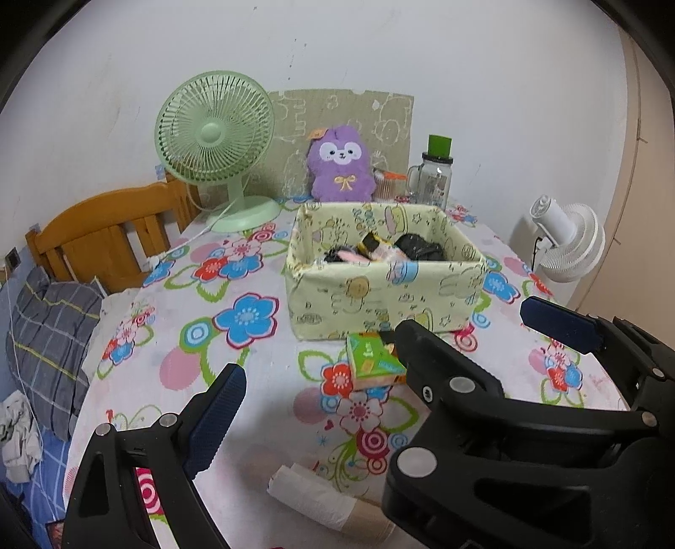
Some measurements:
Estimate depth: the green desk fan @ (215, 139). Around 13.0 inches.
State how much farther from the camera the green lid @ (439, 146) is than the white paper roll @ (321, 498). Around 12.6 inches.
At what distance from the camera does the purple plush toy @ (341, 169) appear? Around 19.7 inches.
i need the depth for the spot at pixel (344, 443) Around 7.7 inches.
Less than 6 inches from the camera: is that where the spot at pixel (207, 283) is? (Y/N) N.
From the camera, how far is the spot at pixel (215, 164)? Around 14.4 inches.
